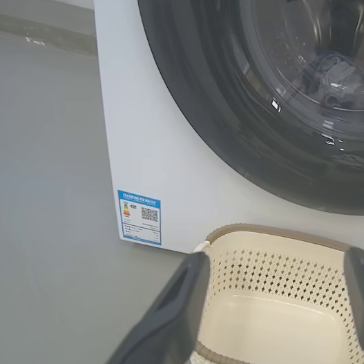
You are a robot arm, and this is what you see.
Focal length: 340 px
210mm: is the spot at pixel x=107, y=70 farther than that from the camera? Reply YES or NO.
YES.
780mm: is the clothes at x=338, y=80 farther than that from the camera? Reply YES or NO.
NO.
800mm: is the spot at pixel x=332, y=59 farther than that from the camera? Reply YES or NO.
NO.
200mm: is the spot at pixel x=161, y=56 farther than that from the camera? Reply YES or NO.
YES.
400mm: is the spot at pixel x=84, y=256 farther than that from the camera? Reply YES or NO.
YES.
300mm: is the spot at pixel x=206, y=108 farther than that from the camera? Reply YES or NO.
YES.
